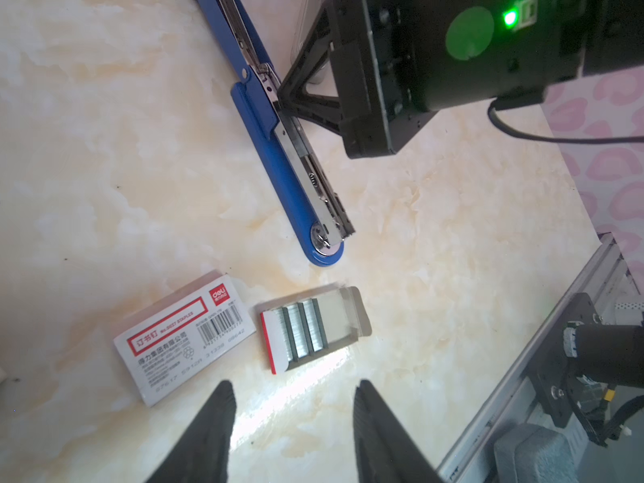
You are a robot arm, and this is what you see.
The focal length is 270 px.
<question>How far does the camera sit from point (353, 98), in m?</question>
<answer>0.118 meters, roughly.</answer>
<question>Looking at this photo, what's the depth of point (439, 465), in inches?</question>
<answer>9.5 inches or so.</answer>
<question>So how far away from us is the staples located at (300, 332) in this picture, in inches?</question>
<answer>It's about 7.8 inches away.</answer>
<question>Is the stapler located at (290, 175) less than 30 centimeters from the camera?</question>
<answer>Yep.</answer>
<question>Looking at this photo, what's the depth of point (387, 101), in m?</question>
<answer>0.116 meters from the camera.</answer>
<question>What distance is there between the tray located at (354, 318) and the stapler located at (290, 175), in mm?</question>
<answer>I get 117 millimeters.</answer>
